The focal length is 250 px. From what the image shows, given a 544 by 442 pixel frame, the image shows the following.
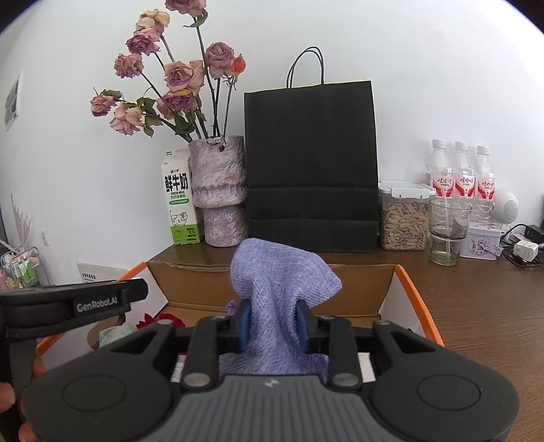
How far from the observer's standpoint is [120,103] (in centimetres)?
38.8

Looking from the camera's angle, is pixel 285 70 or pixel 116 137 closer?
pixel 285 70

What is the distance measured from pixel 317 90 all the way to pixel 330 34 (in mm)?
202

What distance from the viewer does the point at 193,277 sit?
0.317m

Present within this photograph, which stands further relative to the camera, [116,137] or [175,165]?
[116,137]

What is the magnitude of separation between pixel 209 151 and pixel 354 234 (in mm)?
330

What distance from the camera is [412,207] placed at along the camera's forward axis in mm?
422

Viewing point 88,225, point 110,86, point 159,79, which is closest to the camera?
point 159,79

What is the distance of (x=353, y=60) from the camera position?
1.419ft

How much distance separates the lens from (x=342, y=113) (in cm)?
39.8

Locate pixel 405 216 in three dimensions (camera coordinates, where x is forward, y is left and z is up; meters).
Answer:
(0.433, -0.253, 0.055)

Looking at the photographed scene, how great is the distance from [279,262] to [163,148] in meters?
0.633

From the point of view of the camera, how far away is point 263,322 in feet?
0.407

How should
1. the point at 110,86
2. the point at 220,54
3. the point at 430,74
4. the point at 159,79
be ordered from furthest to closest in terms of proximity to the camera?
the point at 110,86, the point at 159,79, the point at 430,74, the point at 220,54

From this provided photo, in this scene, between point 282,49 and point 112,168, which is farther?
point 112,168

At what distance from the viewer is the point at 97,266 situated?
91.8 cm

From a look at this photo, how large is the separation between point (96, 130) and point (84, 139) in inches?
3.60

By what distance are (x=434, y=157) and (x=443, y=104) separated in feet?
0.460

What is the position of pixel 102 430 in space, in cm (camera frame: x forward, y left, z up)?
(3.1, 3.4, -3.7)

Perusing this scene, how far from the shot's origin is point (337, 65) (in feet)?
1.466

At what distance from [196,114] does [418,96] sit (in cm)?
48.0

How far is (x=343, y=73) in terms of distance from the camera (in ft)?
1.481

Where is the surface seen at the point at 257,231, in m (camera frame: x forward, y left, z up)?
(0.521, 0.030, 0.029)
